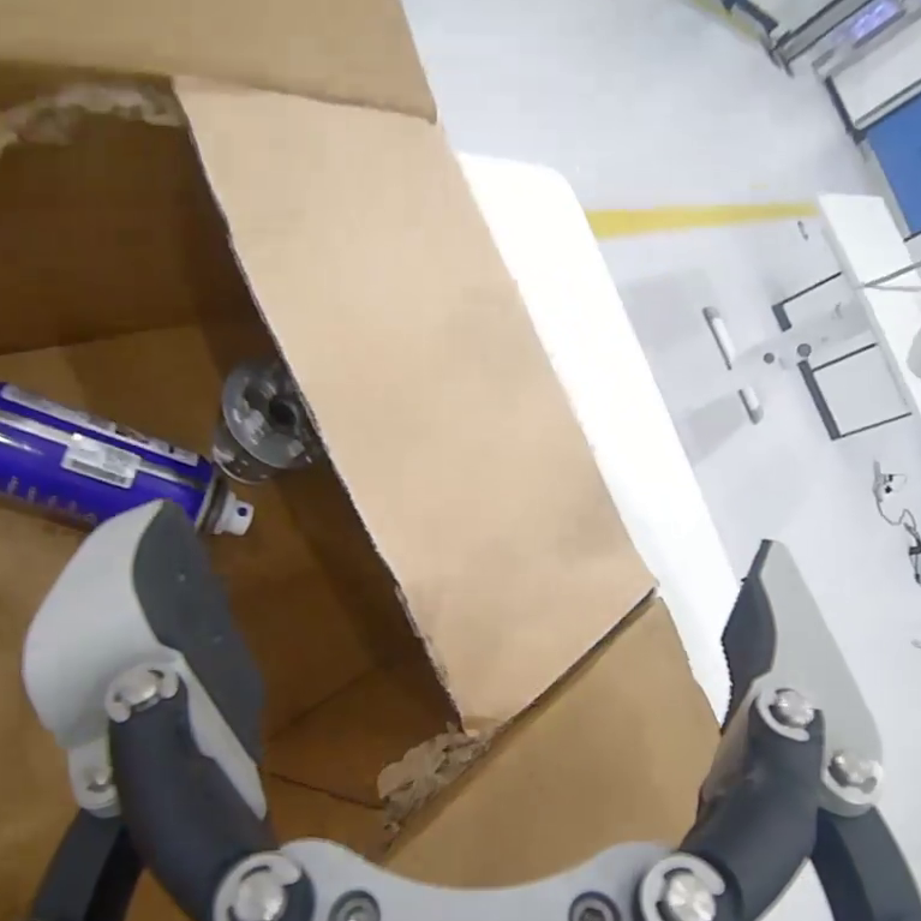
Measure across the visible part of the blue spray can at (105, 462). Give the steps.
True size ~ 4.4 cm
Opposite edges: (84, 524), (118, 425)
Apparent size = sqrt((118 - 84)**2 + (524 - 425)**2) = 105 px
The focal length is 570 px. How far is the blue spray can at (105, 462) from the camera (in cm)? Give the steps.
Depth = focal length * true size / apparent size = 570 * 4.4 / 105 = 23.9 cm
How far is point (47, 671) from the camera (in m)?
0.084
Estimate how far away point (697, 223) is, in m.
2.304
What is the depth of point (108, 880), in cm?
7.6
